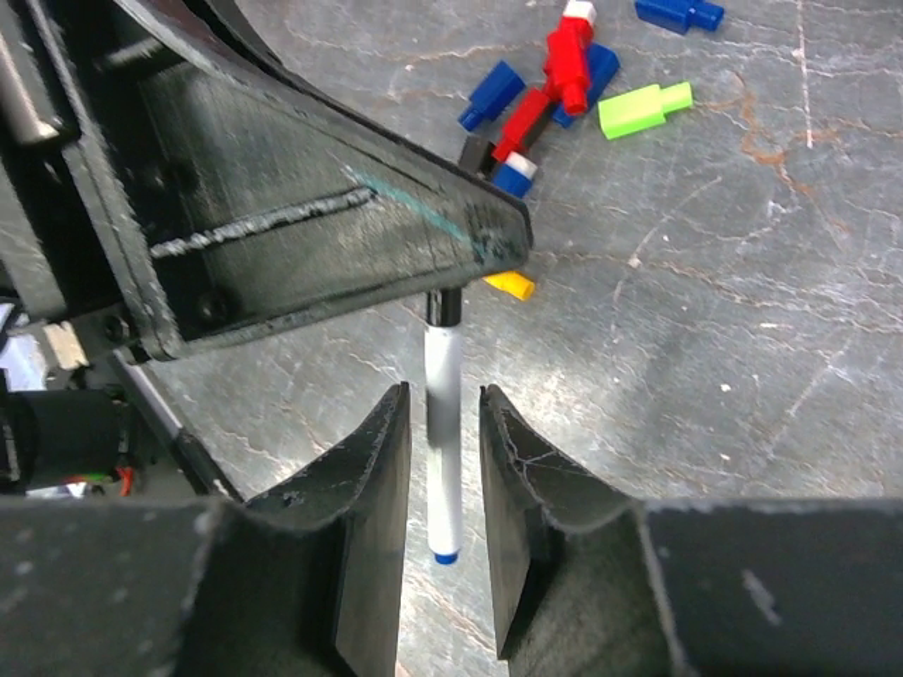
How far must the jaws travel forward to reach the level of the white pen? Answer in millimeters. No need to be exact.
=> 7 mm.
